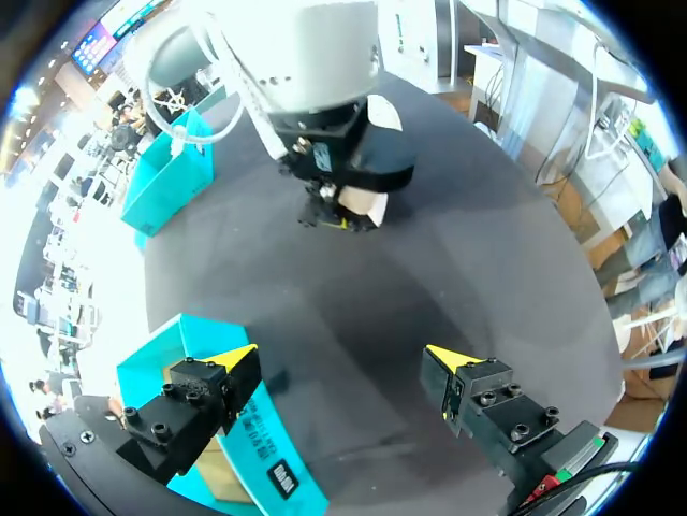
- est. distance point (312, 251) to the shoe at pixel (370, 210): 4.8 inches
- camera depth of the shoe at pixel (370, 210): 12.6 inches
- point (311, 377) depth from viewpoint: 12.3 inches
- extra camera distance point (260, 256) compared to point (274, 393): 3.5 inches
- lens-to-point (312, 251) distance: 15.0 inches
- point (291, 316) camera distance: 13.8 inches
- camera-to-point (398, 217) distance: 14.4 inches
- lens-to-point (480, 177) distance: 14.0 inches
